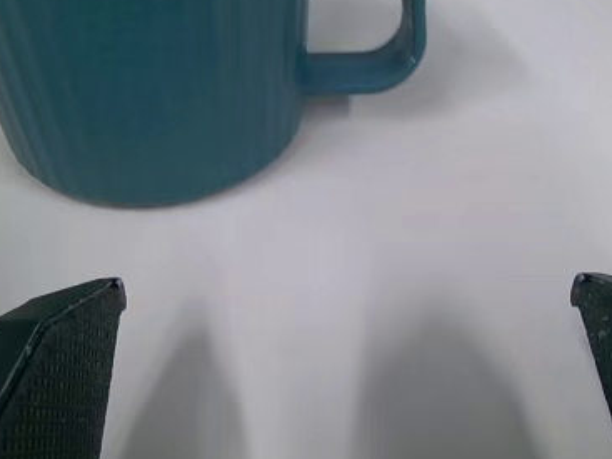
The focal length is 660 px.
Query: What depth would a depth sensor at the camera report for the mug seen at (147, 25)?
[A] 0.115m
[B] 0.039m
[C] 0.067m
[D] 0.197m
Result: [A]
Query: Could you check which is nearer to the camera, the point at (377, 117) or the point at (197, 132)?
[A] the point at (197, 132)
[B] the point at (377, 117)
Result: [A]
Query: Say which is more distant from the camera: the point at (416, 309) or the point at (70, 334).
[A] the point at (416, 309)
[B] the point at (70, 334)
Result: [A]
Query: Is the point at (486, 65) further away from the camera than the point at (262, 12)?
[A] No
[B] Yes
Result: [B]
Query: How far away does the point at (252, 449) sit from the point where this was shot?
[A] 0.211m
[B] 0.111m
[C] 0.766m
[D] 0.402m
Result: [B]
